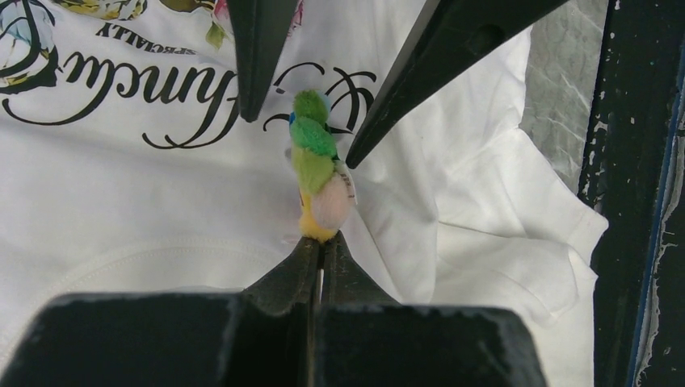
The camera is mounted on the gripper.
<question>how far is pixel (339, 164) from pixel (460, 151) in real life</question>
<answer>I'd say 112 millimeters.</answer>
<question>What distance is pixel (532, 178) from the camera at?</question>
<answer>I'd say 218 millimeters.</answer>
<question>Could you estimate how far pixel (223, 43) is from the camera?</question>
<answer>About 183 millimeters.</answer>
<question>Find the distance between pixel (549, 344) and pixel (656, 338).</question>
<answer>About 100 millimeters.</answer>
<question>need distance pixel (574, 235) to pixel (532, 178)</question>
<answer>Just about 48 millimeters.</answer>
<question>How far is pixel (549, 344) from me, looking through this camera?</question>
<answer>The camera is 210 millimeters from pixel (549, 344).</answer>
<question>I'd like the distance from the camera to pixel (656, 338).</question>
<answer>Maybe 243 millimeters.</answer>
